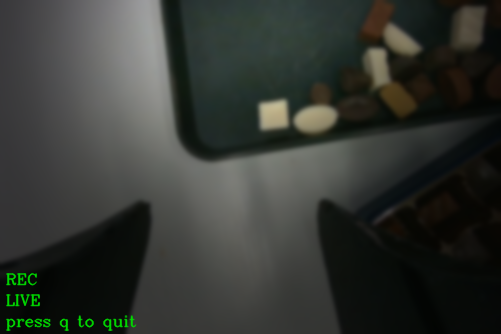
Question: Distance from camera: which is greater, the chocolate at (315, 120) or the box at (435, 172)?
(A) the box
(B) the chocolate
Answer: B

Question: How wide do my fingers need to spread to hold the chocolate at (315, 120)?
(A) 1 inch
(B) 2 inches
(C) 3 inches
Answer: A

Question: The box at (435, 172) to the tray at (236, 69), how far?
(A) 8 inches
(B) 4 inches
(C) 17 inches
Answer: A

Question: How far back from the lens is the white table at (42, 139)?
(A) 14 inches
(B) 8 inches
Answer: A

